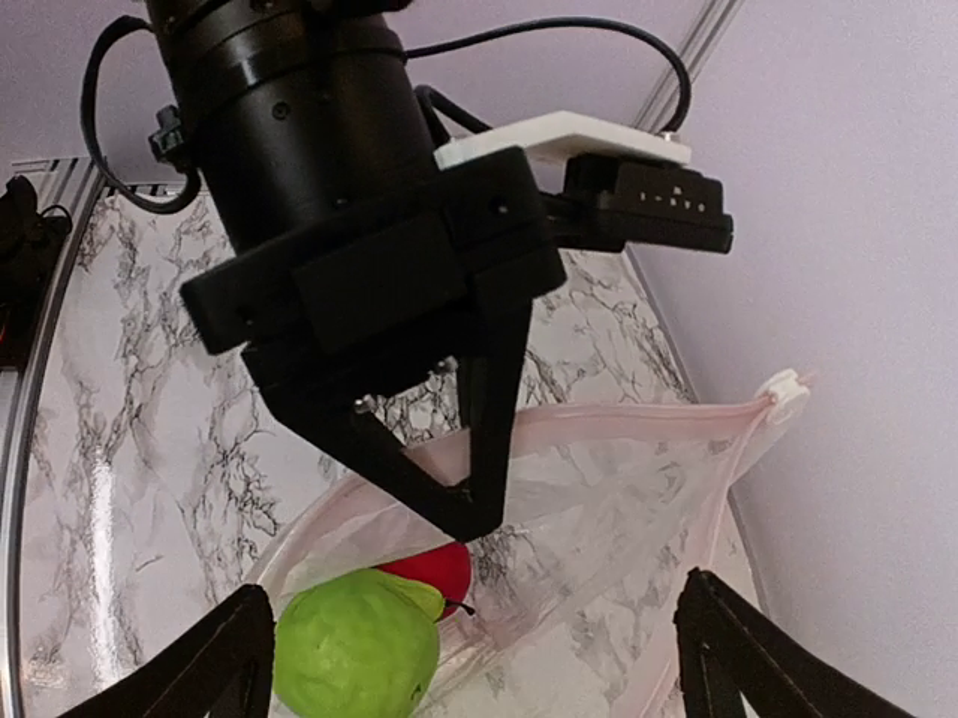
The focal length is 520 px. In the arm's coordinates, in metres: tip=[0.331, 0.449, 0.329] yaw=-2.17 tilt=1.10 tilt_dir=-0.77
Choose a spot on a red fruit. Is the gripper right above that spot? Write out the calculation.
Red fruit: pixel (443, 567)
Where the gripper would land: (338, 653)
Gap right in the image ≈ 0.058 m
Gap up in the image ≈ 0.059 m
Image right, in the arm's axes = (cos(yaw), sin(yaw)) = (cos(-2.17), sin(-2.17)) = (-0.564, -0.826)
Image up, in the arm's axes = (-sin(yaw), cos(yaw)) = (0.826, -0.564)
Move = gap right × image right + gap up × image up = 0.058 × (-0.564, -0.826) + 0.059 × (0.826, -0.564) = (0.016, -0.081) m
New position = tip + move = (0.331, 0.449) + (0.016, -0.081) = (0.347, 0.368) m
Distance to move = √(0.016² + (-0.081)²) = 0.083 m
Lined up (within 0.02 m)? 0.083 ≥ 0.02, so no
